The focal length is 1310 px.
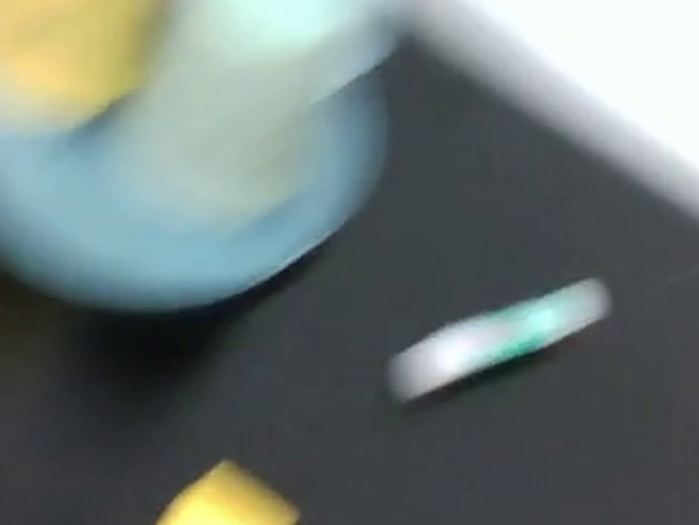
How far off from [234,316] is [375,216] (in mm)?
94

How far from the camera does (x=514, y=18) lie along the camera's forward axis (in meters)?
0.681

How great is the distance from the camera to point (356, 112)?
653 millimetres

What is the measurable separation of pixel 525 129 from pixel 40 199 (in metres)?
0.258

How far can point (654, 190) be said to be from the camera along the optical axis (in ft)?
2.267

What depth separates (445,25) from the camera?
2.318 ft

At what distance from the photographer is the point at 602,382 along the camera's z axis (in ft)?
2.005

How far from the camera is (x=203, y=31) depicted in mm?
501

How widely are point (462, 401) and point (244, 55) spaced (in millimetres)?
187

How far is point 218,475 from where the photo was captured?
52.3 cm

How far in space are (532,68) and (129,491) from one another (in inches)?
12.75

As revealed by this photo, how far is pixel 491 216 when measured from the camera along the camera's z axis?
644 millimetres

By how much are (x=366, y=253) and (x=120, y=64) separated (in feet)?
0.483

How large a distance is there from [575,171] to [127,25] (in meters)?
0.264

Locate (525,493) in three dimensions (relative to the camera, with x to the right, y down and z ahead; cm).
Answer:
(7.5, 9.8, 56.6)

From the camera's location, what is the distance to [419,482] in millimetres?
552

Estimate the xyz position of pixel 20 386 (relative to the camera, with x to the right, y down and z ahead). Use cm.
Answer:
(-12.8, 4.8, 51.7)

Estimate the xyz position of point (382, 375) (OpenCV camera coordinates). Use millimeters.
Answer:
(14, 49, 574)
